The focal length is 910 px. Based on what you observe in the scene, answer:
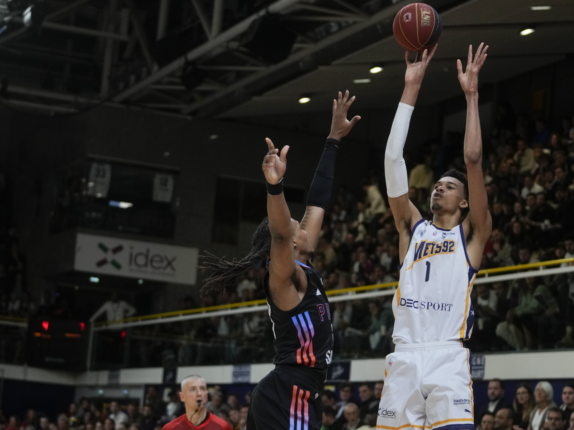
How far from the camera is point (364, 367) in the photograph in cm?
1207

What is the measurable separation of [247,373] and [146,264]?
299 inches

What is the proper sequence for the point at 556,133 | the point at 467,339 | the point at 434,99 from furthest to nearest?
1. the point at 434,99
2. the point at 556,133
3. the point at 467,339

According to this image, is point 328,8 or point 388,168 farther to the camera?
point 328,8

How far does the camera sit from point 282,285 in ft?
15.4

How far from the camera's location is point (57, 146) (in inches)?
900

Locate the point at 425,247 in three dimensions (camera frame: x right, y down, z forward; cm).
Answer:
(75, 17, 494)

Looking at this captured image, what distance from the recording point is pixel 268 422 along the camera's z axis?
4798 mm

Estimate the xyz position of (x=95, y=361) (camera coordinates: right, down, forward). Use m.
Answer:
(-4.13, 3.16, 19.67)

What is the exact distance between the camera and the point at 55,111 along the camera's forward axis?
828 inches

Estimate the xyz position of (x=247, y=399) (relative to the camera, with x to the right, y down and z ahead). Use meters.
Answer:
(-0.59, 2.77, 13.63)

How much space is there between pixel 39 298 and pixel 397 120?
18997 millimetres

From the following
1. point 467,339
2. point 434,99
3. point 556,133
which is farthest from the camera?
point 434,99

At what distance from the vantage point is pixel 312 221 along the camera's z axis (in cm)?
544

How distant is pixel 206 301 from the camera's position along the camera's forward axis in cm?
1897

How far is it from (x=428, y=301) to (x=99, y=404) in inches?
625

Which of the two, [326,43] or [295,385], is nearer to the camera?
[295,385]

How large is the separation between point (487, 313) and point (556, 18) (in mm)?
5601

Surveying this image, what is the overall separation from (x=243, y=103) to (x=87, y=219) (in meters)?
4.61

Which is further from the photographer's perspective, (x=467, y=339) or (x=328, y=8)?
(x=328, y=8)

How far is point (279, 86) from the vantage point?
18.0 m

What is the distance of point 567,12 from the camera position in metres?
13.3

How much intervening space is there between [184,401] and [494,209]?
22.9 feet
